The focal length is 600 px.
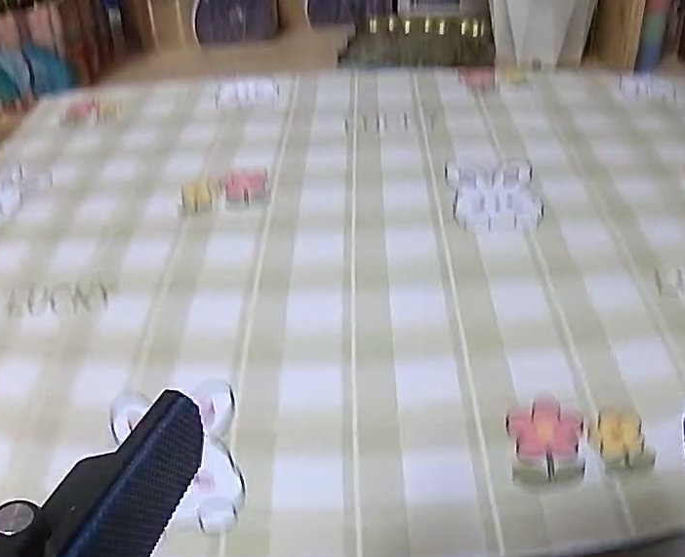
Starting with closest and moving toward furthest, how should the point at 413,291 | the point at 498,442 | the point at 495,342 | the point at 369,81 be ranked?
the point at 498,442
the point at 495,342
the point at 413,291
the point at 369,81

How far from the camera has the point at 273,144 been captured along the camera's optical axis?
55.2cm

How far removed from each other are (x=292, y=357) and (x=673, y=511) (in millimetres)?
232

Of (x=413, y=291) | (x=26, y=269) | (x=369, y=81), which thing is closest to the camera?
(x=413, y=291)

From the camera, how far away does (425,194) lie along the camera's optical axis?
1.560 ft

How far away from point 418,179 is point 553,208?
115mm

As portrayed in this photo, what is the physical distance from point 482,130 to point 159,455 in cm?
51.2

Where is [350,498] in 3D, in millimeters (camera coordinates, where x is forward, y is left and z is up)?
(288, -1, -110)

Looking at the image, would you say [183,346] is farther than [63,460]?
Yes

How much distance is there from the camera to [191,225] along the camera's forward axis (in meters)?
0.46

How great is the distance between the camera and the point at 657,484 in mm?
270

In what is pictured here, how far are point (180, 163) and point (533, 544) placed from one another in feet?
1.43

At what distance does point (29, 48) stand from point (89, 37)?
0.10 meters

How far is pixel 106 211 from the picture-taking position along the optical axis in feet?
1.60

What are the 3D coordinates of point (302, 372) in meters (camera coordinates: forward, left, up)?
(0.352, 0.024, -0.055)

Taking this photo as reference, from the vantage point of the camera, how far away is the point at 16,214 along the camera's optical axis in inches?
19.47

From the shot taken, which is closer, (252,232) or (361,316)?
(361,316)

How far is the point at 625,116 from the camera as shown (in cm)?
56.8

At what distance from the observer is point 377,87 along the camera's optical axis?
63.4cm

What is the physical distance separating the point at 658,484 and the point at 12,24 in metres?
0.84

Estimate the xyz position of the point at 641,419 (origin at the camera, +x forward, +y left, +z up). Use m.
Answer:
(0.302, -0.164, -0.083)

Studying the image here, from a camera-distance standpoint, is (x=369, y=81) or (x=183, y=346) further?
(x=369, y=81)

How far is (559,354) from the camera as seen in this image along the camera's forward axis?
34.4 centimetres
